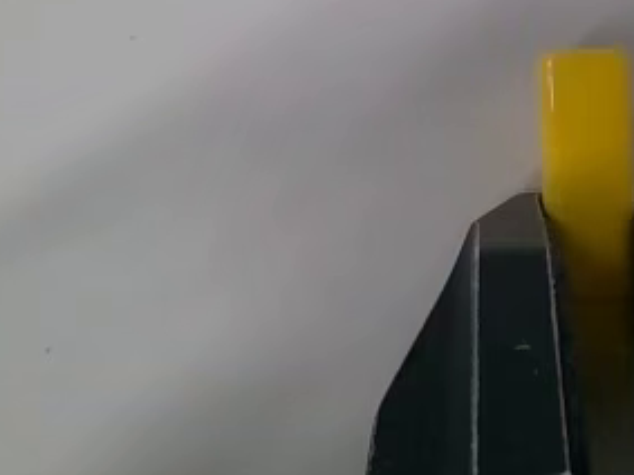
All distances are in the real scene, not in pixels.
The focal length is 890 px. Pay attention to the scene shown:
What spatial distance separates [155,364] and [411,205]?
0.113 feet

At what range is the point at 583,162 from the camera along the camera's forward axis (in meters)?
0.088

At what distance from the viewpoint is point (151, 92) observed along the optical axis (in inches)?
4.56

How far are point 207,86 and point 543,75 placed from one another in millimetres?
45

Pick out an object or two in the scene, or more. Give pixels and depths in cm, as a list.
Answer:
- cap [583,151]: 8.8 cm

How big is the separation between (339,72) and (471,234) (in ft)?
0.123

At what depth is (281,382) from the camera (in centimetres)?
10.2

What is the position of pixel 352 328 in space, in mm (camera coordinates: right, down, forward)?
(4, 10, 102)

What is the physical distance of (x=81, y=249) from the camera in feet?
0.365

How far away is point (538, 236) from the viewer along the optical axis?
3.06 inches

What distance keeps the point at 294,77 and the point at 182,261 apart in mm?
27

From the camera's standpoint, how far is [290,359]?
0.337 ft

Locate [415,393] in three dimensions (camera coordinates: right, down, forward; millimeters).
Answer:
(8, 12, 68)

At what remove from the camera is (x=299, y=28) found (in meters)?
0.115

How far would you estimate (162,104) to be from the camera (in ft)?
0.377
